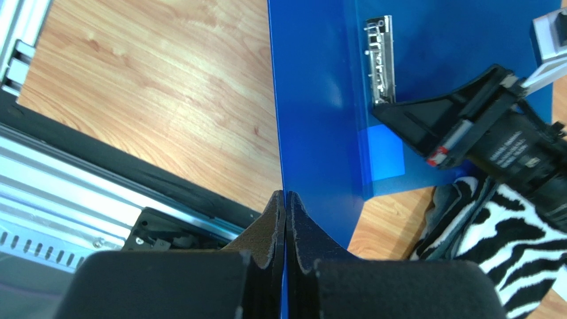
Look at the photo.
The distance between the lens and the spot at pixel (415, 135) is 12 in.
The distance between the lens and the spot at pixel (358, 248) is 16 in.
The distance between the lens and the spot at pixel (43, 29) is 10 in.
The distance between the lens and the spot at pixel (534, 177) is 9 in.
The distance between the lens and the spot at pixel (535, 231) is 15 in.
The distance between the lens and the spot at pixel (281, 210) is 4 in.
